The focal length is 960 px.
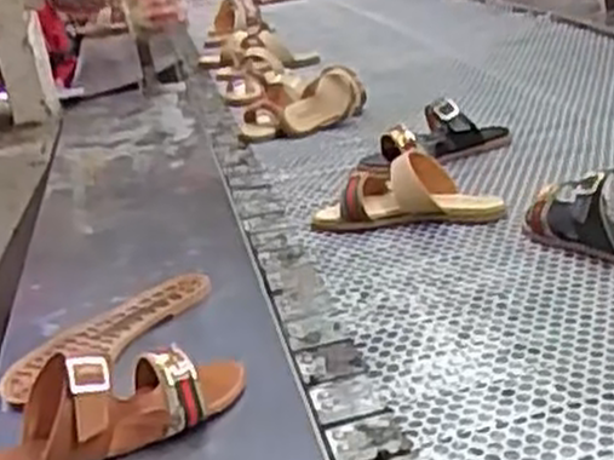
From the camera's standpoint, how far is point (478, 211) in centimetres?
110.7

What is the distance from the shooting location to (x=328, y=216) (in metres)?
1.197

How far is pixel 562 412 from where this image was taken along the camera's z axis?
2.307ft

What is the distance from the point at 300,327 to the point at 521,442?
29.6 cm

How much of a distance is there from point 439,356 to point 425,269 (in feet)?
0.655

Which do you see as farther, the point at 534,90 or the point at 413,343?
the point at 534,90

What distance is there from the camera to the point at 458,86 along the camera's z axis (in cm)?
193.5

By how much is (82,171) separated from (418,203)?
0.692m

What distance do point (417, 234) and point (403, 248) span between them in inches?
1.45

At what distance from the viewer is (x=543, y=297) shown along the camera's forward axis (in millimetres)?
891

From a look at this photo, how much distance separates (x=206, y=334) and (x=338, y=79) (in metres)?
0.944

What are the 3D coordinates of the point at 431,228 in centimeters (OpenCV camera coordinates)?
(14.3, -0.2, 109.5)

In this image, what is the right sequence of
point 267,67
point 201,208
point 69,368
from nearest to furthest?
point 69,368
point 201,208
point 267,67

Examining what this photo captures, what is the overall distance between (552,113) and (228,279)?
0.717 meters

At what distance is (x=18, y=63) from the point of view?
1967 millimetres

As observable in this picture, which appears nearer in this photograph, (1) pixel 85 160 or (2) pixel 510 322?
(2) pixel 510 322

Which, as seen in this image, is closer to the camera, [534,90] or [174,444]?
[174,444]

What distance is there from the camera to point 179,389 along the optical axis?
0.727m

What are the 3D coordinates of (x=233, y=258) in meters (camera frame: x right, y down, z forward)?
(-0.079, 0.031, 1.064)

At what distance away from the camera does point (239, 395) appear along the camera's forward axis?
749mm

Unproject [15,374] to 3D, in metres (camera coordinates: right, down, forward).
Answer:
(-0.245, 0.122, 0.852)

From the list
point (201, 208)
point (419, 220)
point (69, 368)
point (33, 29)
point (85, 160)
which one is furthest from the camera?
point (33, 29)

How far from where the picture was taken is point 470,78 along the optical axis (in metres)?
1.950
